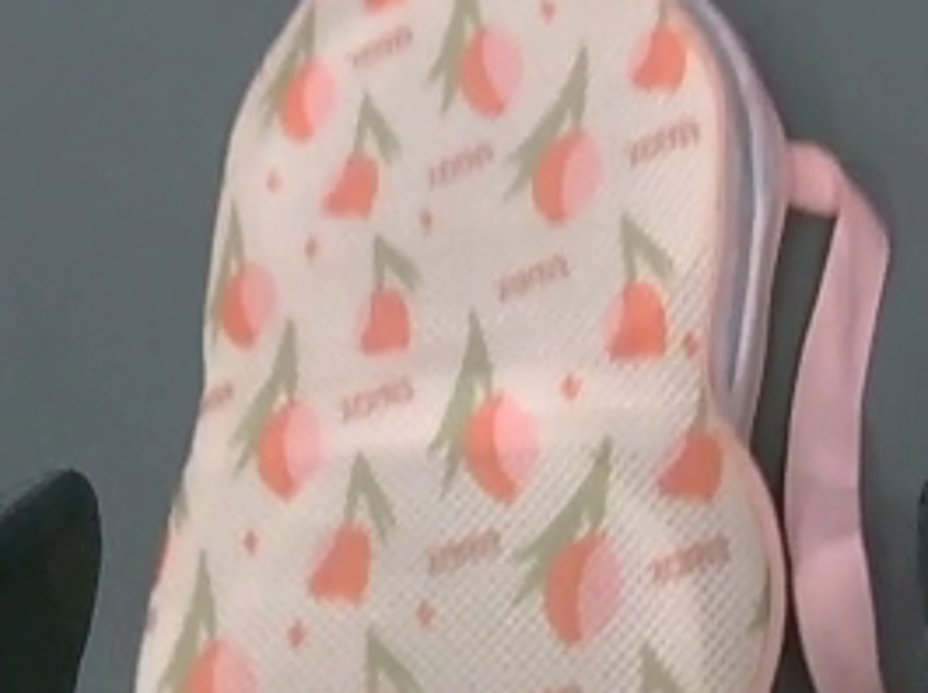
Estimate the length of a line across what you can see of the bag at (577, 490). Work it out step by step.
True span ≈ 19.7 cm
Opposite edges: (199, 425), (858, 539)
Apparent span = √((858 - 199)² + (539 - 425)²) = 669 px
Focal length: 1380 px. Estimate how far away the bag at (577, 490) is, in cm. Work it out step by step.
Distance from the camera = focal length × true span / apparent span = 1380 × 19.7 / 669 = 40.6 cm
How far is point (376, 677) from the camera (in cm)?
38.3
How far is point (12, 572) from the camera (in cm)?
12.3
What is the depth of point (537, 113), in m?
0.426
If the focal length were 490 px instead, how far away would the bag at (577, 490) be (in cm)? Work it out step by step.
Distance from the camera = focal length × true span / apparent span = 490 × 19.7 / 669 = 14.4 cm
